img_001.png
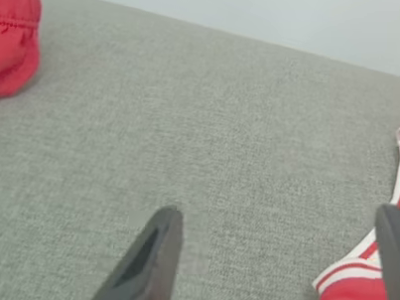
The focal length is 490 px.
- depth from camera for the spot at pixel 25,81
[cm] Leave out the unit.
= 27.7
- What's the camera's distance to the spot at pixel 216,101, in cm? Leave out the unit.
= 30.3
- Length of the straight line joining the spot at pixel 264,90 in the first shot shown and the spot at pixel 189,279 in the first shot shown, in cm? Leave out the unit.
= 17.4
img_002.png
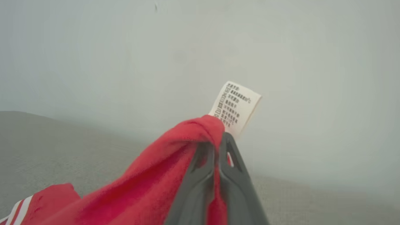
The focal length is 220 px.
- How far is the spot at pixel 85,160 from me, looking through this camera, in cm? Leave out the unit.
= 36.6
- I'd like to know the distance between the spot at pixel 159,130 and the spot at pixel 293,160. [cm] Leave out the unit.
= 34.1
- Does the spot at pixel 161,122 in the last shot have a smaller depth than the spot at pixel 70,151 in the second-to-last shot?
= no
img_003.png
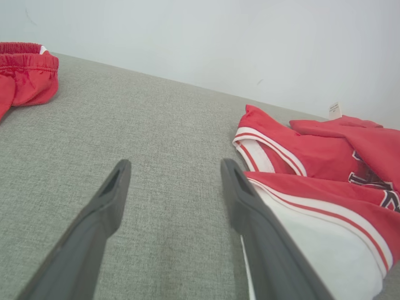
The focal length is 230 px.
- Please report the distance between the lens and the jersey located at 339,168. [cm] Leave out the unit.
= 26.8
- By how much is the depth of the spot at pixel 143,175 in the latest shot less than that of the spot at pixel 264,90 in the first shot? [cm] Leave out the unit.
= 13.0
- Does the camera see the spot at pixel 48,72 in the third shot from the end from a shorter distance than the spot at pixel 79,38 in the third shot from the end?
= yes
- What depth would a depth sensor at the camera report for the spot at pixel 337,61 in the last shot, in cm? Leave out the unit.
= 61.5
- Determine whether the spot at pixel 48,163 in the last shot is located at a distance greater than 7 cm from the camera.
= yes
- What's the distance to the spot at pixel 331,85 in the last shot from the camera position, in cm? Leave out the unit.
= 65.1
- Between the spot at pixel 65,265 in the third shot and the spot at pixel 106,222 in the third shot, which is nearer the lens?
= spot at pixel 65,265 in the third shot
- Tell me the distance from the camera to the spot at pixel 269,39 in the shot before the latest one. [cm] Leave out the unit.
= 40.7
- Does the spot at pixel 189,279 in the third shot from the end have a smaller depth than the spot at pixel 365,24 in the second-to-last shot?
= yes
